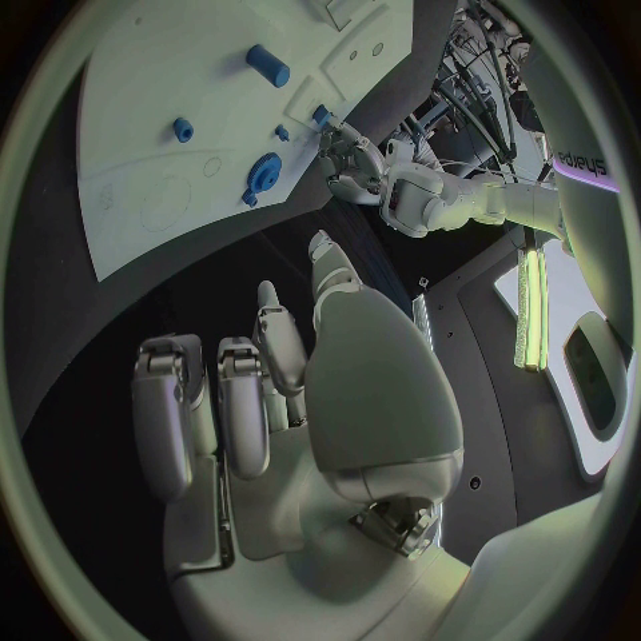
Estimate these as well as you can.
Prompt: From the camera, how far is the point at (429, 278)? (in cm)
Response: About 248.4 centimetres.

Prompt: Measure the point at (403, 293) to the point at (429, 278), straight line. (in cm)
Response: roughly 47.2 centimetres

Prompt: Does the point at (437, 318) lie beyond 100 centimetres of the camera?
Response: yes

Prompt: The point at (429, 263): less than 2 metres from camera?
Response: no

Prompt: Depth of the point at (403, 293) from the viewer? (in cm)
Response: About 260.7 centimetres.

